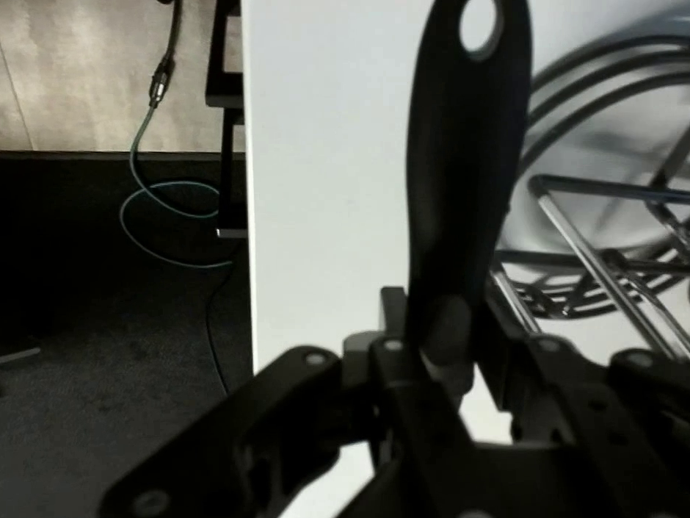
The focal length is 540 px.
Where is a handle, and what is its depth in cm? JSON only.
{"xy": [471, 83], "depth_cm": 13.0}
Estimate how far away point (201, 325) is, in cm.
152.2
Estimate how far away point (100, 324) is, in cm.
146.4
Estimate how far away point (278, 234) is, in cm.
28.8
